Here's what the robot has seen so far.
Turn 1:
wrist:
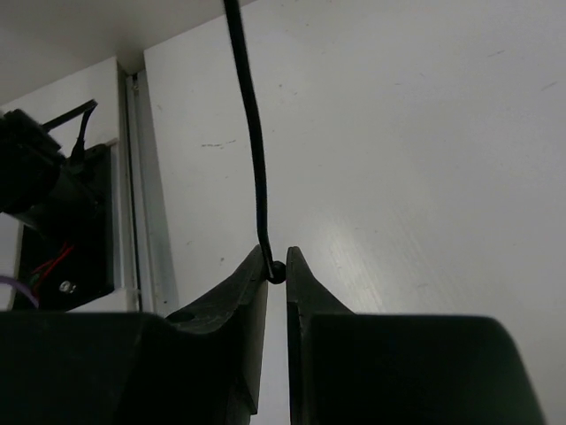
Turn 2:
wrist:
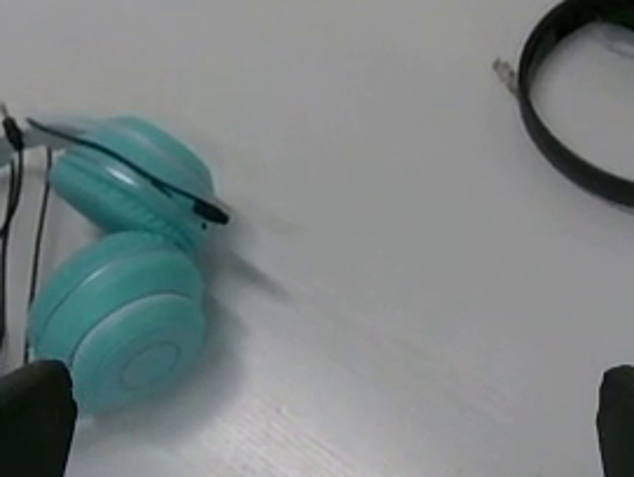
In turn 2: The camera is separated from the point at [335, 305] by 48 centimeters.
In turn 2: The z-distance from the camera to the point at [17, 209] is 54 centimeters.
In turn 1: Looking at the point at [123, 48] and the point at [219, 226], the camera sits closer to the point at [219, 226].
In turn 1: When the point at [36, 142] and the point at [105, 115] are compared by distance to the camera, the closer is the point at [36, 142].
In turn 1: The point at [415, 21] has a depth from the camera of 41 centimeters.
